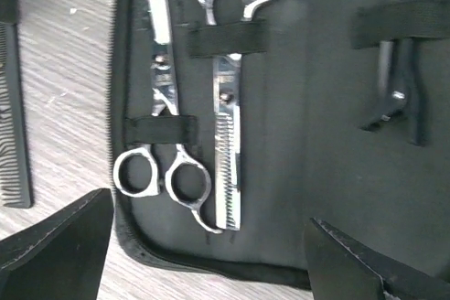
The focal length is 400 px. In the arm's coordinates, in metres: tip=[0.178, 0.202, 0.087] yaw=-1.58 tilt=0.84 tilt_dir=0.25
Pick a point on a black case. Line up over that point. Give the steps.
Black case: pixel (409, 197)
Where the gripper would land: (239, 203)
Error right in the image ≈ 0.082 m
Error up in the image ≈ 0.007 m
Image right, in the arm's axes = (cos(yaw), sin(yaw)) = (cos(-1.58), sin(-1.58)) = (-0.009, -1.000)
Image up, in the arm's axes = (-sin(yaw), cos(yaw)) = (1.000, -0.009)
Move = error right * image right + error up * image up = 0.082 * (-0.009, -1.000) + 0.007 * (1.000, -0.009) = (0.006, -0.082) m
Target = tip + move = (0.178, 0.202) + (0.006, -0.082) = (0.184, 0.120) m
Distance to move = sqrt(0.006^2 + (-0.082)^2) = 0.082 m
Lined up before the move (within 0.02 m)? 0.082 >= 0.02, so no
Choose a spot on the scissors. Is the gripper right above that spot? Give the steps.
Scissors: pixel (226, 62)
Where the gripper would land: (239, 203)
Error right in the image ≈ -0.007 m
Error up in the image ≈ 0.074 m
Image right, in the arm's axes = (cos(yaw), sin(yaw)) = (cos(-1.58), sin(-1.58)) = (-0.009, -1.000)
Image up, in the arm's axes = (-sin(yaw), cos(yaw)) = (1.000, -0.009)
Move = error right * image right + error up * image up = -0.007 * (-0.009, -1.000) + 0.074 * (1.000, -0.009) = (0.074, 0.006) m
Target = tip + move = (0.178, 0.202) + (0.074, 0.006) = (0.252, 0.208) m
Distance to move = sqrt(0.074^2 + 0.006^2) = 0.074 m
Lined up (within 0.02 m)? 0.074 >= 0.02, so no
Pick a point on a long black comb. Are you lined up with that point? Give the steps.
Long black comb: pixel (2, 32)
Where the gripper would land: (239, 203)
Error right in the image ≈ -0.155 m
Error up in the image ≈ 0.104 m
Image right, in the arm's axes = (cos(yaw), sin(yaw)) = (cos(-1.58), sin(-1.58)) = (-0.009, -1.000)
Image up, in the arm's axes = (-sin(yaw), cos(yaw)) = (1.000, -0.009)
Move = error right * image right + error up * image up = -0.155 * (-0.009, -1.000) + 0.104 * (1.000, -0.009) = (0.105, 0.154) m
Target = tip + move = (0.178, 0.202) + (0.105, 0.154) = (0.283, 0.356) m
Distance to move = sqrt(0.105^2 + 0.154^2) = 0.186 m
Lined up (within 0.02 m)? 0.186 >= 0.02, so no
